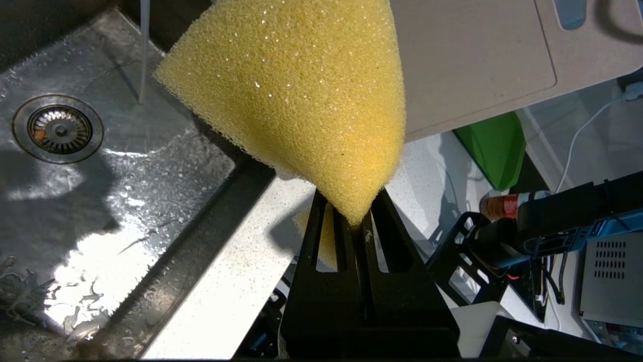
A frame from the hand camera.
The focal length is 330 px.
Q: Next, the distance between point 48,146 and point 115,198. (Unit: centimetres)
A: Approximately 12.7 cm.
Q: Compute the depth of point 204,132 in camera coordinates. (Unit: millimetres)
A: Approximately 667 mm.
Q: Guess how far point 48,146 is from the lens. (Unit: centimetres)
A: Approximately 52.5 cm.
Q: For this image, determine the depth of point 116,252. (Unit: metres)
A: Approximately 0.554 m.
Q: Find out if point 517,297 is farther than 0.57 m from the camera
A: Yes.
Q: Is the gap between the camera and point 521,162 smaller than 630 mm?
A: No.
